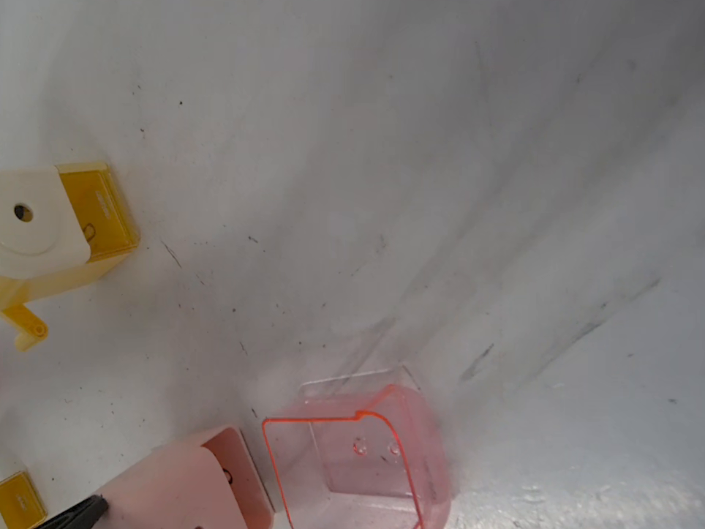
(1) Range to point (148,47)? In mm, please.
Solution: Maybe 226 millimeters.
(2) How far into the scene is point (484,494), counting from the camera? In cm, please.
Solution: 19.5 centimeters.
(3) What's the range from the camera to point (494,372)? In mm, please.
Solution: It's roughly 185 millimeters from the lens.
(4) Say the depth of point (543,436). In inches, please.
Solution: It's 7.2 inches away.
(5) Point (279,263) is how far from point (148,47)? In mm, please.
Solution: ~115 millimeters
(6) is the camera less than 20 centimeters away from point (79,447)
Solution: No.
